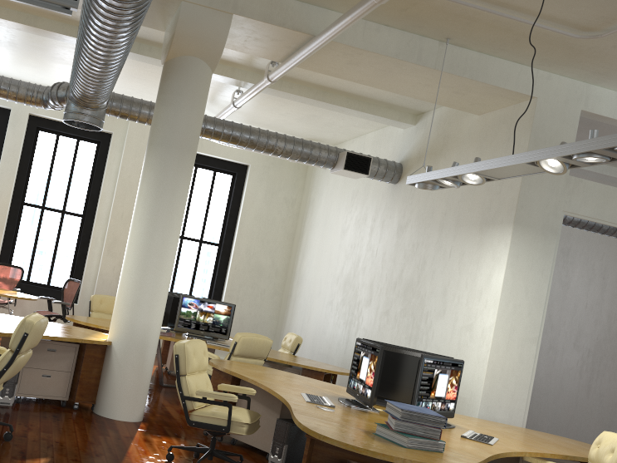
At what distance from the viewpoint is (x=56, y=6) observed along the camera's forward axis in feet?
23.5

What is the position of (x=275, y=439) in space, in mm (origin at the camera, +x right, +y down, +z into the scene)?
(-305, 1905, 6741)

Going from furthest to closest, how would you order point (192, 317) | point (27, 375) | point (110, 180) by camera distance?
1. point (110, 180)
2. point (192, 317)
3. point (27, 375)

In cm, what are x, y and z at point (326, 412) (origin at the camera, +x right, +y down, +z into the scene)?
(13, 134, 551)

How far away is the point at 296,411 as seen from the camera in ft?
17.1

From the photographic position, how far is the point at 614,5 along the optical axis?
6.71 metres

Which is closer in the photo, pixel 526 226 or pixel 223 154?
pixel 526 226

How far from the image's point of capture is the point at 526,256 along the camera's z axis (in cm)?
832

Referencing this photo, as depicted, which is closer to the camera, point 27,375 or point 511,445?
point 511,445

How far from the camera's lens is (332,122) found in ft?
39.8

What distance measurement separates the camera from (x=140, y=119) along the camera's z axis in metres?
9.73

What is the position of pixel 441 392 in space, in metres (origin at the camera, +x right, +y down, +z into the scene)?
(1.08, 1.33, 6.31)

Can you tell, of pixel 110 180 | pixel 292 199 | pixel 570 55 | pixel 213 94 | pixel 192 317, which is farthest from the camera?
pixel 292 199

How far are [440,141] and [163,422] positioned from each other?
5.24 meters

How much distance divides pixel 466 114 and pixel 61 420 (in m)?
6.17

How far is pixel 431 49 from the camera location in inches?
315

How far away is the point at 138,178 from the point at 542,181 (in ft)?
24.8

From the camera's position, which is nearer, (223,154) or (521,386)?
(521,386)

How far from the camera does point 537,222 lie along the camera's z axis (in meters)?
8.38

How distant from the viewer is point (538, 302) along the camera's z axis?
837 centimetres

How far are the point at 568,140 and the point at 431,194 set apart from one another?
1982mm

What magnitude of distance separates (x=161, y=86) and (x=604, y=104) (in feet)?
15.8

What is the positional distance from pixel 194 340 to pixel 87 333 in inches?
74.3
